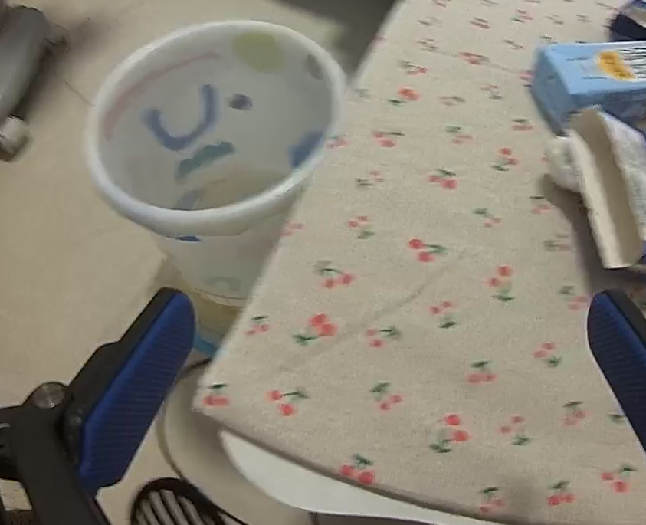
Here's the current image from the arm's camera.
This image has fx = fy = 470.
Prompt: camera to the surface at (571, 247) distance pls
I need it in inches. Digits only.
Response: 8.8

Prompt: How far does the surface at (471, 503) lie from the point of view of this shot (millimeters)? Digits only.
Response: 172

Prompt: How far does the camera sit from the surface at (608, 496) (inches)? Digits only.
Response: 6.5

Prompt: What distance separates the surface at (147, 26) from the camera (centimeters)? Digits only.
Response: 84.7

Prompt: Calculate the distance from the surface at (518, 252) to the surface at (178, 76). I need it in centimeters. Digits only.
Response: 29.7

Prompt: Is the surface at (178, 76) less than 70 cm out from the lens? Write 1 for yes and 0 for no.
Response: 1

